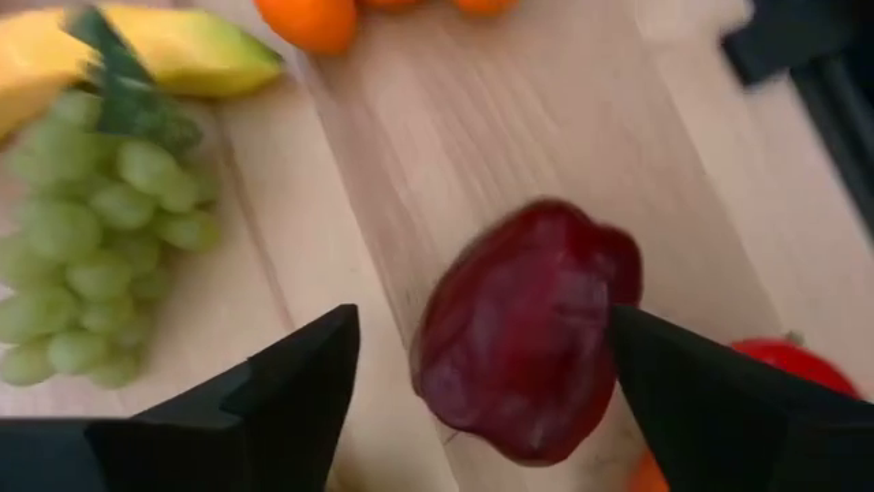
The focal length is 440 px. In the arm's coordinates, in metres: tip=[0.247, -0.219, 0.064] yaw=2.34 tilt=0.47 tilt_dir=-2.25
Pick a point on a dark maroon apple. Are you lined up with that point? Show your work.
Dark maroon apple: pixel (526, 328)
Spot straight below the gripper: (478, 321)
Gap right in the picture: about 0.014 m
Gap up in the picture: about -0.001 m
Picture right, in the arm's axes = (cos(yaw), sin(yaw)) = (cos(2.34), sin(2.34)) = (-0.696, 0.718)
Picture up, in the arm's axes = (-sin(yaw), cos(yaw)) = (-0.718, -0.696)
Move = gap right * picture right + gap up * picture up = 0.014 * (-0.696, 0.718) + (-0.001) * (-0.718, -0.696) = (-0.009, 0.011) m
Goal = tip + move = (0.247, -0.219) + (-0.009, 0.011) = (0.238, -0.208) m
Length of the move = sqrt((-0.009)^2 + 0.011^2) = 0.014 m
Lined up (within 0.02 m)? 0.014 < 0.02, so yes
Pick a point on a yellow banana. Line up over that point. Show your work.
Yellow banana: pixel (150, 49)
Spot straight below the gripper: (478, 321)
Gap right in the picture: about -0.129 m
Gap up in the picture: about 0.107 m
Picture right, in the arm's axes = (cos(yaw), sin(yaw)) = (cos(2.34), sin(2.34)) = (-0.696, 0.718)
Picture up, in the arm's axes = (-sin(yaw), cos(yaw)) = (-0.718, -0.696)
Move = gap right * picture right + gap up * picture up = -0.129 * (-0.696, 0.718) + 0.107 * (-0.718, -0.696) = (0.013, -0.167) m
Goal = tip + move = (0.247, -0.219) + (0.013, -0.167) = (0.260, -0.386) m
Length of the move = sqrt(0.013^2 + (-0.167)^2) = 0.168 m
Lined up already (within 0.02 m)? 0.168 >= 0.02, so no
